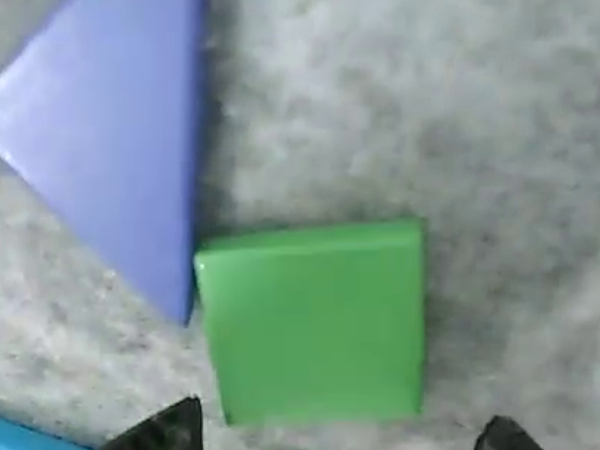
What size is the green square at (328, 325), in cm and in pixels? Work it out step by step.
Actual size ≈ 3.4 cm
Edge pixels: (205, 337), (424, 316)
Size in pixels = √((424 − 205)² + (337 − 316)²) = 220 px
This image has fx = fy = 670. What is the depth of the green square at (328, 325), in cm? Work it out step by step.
Distance = focal length × actual size ÷ size in pixels = 670 × 3.4 ÷ 220 = 10.4 cm
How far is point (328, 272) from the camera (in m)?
0.10
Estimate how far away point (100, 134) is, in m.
0.09
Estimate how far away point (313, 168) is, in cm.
10.1
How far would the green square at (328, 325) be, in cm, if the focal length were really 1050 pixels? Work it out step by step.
Distance = focal length × actual size ÷ size in pixels = 1050 × 3.4 ÷ 220 = 16.2 cm
